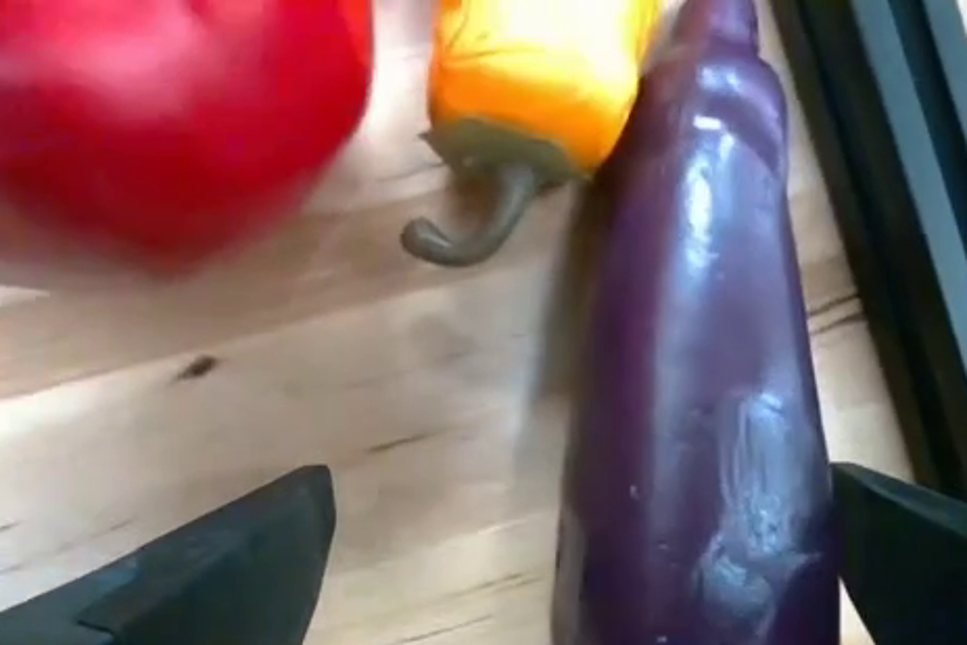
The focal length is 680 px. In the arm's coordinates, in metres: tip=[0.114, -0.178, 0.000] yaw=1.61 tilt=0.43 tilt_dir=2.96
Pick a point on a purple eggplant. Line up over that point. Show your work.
Purple eggplant: pixel (700, 418)
Where the gripper would land: (591, 492)
Error right in the picture ≈ 0.011 m
Error up in the picture ≈ 0.012 m
Picture right, in the arm's axes = (cos(yaw), sin(yaw)) = (cos(1.61), sin(1.61)) = (-0.039, 0.999)
Picture up, in the arm's axes = (-sin(yaw), cos(yaw)) = (-0.999, -0.039)
Move = error right × picture right + error up × picture up = 0.011 × (-0.039, 0.999) + 0.012 × (-0.999, -0.039) = (-0.012, 0.011) m
New position = tip + move = (0.114, -0.178) + (-0.012, 0.011) = (0.102, -0.167) m
Length of the move = √((-0.012)² + 0.011²) = 0.016 m
Lined up already (within 0.02 m)? 0.016 < 0.02, so yes
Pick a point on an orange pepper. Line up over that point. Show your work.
Orange pepper: pixel (533, 76)
Where the gripper would land: (591, 492)
Error right in the picture ≈ -0.011 m
Error up in the picture ≈ 0.060 m
Picture right, in the arm's axes = (cos(yaw), sin(yaw)) = (cos(1.61), sin(1.61)) = (-0.039, 0.999)
Picture up, in the arm's axes = (-sin(yaw), cos(yaw)) = (-0.999, -0.039)
Move = error right × picture right + error up × picture up = -0.011 × (-0.039, 0.999) + 0.060 × (-0.999, -0.039) = (-0.060, -0.013) m
New position = tip + move = (0.114, -0.178) + (-0.060, -0.013) = (0.054, -0.191) m
Length of the move = √((-0.060)² + (-0.013)²) = 0.061 m
Lined up already (within 0.02 m)? 0.061 ≥ 0.02, so no
